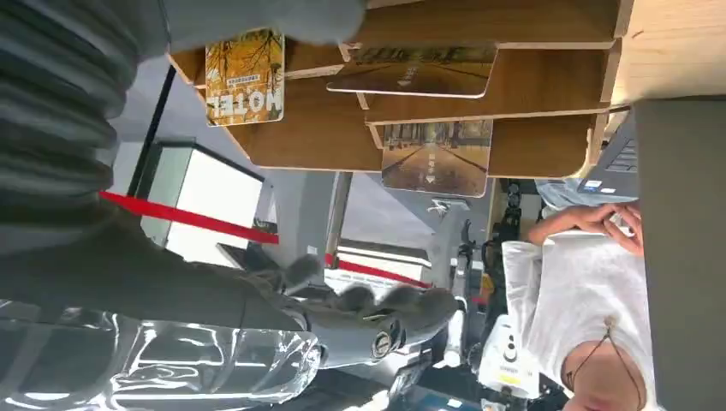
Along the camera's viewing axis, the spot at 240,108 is 7.5 in out.
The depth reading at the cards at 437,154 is 7.3 in.
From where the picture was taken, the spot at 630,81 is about 11.9 in away.
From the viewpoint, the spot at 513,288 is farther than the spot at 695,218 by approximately 30.1 in.
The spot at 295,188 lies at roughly 54.7 in from the camera.
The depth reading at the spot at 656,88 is 12.0 in.
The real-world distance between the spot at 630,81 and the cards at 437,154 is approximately 9.1 in.
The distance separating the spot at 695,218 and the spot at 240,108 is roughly 12.1 in.
